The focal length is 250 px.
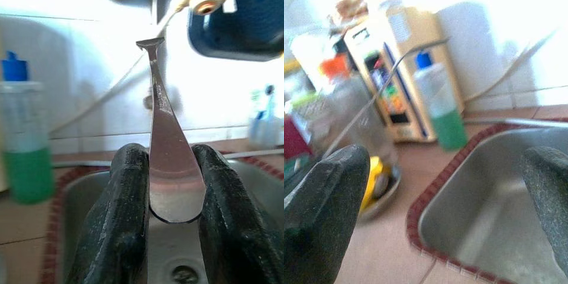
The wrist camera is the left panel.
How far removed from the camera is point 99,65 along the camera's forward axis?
500 millimetres

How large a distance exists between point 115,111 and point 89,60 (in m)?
0.12

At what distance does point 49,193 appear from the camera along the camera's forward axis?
37.0 centimetres

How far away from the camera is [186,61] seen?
21.63 inches

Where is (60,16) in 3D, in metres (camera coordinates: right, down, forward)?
(-0.153, -0.238, 0.462)

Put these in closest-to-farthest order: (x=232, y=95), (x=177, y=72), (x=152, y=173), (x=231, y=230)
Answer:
(x=231, y=230) < (x=152, y=173) < (x=177, y=72) < (x=232, y=95)

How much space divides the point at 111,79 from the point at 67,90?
0.299 feet

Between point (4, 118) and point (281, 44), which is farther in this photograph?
point (281, 44)

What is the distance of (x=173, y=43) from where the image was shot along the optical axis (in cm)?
52.8

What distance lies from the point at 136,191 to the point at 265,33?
60.0 cm

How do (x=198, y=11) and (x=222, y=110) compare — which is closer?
(x=198, y=11)

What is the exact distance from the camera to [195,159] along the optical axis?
8.6 centimetres

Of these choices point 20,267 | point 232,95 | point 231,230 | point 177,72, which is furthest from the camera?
point 232,95

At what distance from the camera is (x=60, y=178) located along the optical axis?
43.5 centimetres

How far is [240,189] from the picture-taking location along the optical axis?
2.68 inches

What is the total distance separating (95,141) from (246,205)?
0.50 m

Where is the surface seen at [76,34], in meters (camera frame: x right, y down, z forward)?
(-0.127, -0.208, 0.476)

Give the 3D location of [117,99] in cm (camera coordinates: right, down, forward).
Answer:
(-5.2, -9.2, 52.9)

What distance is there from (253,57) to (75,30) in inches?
16.02

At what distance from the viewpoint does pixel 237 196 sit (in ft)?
0.21

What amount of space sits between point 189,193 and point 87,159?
0.45 m

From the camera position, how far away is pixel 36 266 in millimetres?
251

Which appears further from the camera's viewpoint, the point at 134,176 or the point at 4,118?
the point at 4,118
